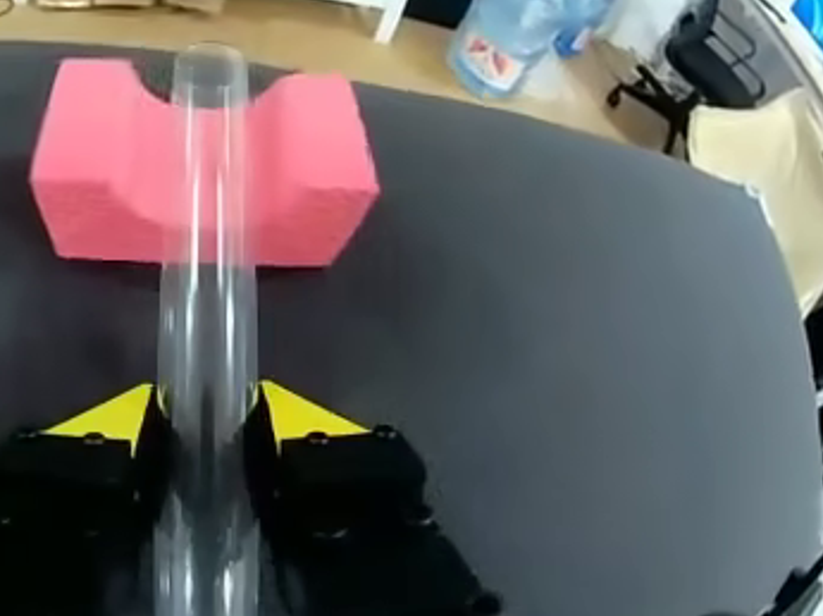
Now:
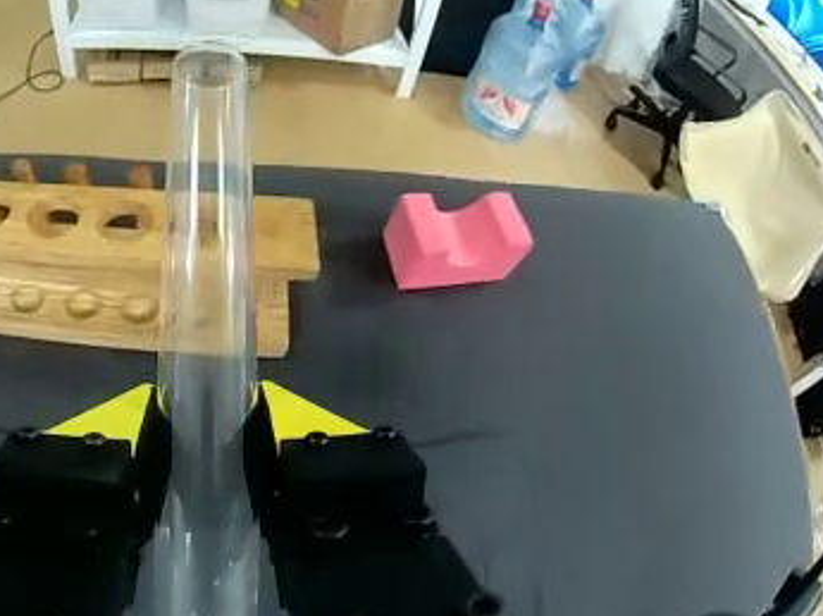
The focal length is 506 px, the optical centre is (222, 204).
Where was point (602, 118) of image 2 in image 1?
[604, 92]
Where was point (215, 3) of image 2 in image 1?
out of view
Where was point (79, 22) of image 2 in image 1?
out of view
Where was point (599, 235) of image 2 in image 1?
[576, 201]
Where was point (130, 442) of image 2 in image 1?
on the gripper
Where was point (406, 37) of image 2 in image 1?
out of view
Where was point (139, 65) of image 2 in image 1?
out of view
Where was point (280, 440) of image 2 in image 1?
on the gripper
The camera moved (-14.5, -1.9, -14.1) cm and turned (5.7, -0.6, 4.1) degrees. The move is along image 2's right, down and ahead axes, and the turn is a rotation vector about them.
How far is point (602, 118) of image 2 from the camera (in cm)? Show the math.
Match in image 1: (604, 92)
Lens distortion: too large to triangulate
Estimated depth ≈ 167.7 cm
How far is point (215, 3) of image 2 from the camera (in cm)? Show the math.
Match in image 1: out of view, so can't triangulate
Estimated depth ≈ 139.7 cm
